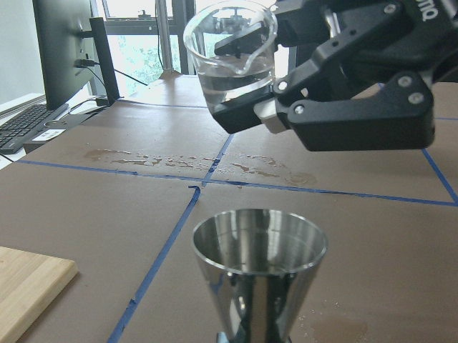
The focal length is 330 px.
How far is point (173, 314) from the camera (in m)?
0.342
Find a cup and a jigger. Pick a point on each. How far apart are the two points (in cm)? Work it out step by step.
Cup: pixel (230, 37), depth ≈ 18.5 cm
Jigger: pixel (260, 256), depth ≈ 22.5 cm
Gap across the image ≈ 13.4 cm
Depth gap = 22.5 - 18.5 = 4.0 cm
Straight-line distance = √(gap across the image² + depth gap²) = √(13.4² + 4.0²) = 14.0 cm
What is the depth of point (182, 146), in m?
0.717
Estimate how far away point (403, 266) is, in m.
0.392
